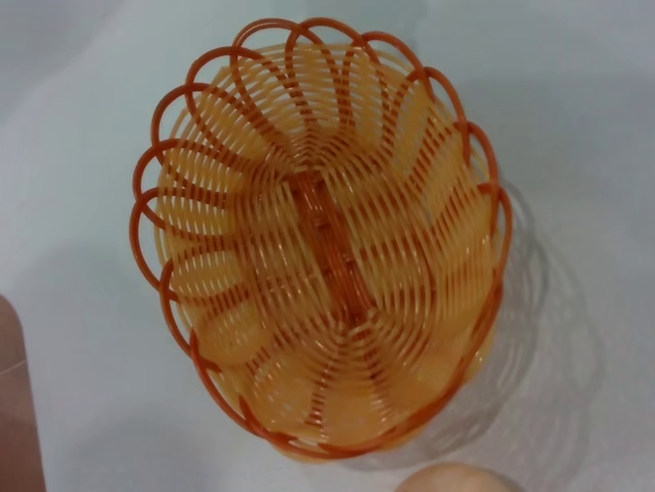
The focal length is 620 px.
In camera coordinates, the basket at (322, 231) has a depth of 26.8 cm.
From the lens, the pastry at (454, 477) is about 22.3 cm away.
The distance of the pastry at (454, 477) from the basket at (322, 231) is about 11.1 cm.
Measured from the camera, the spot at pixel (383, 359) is 24.0 cm away.
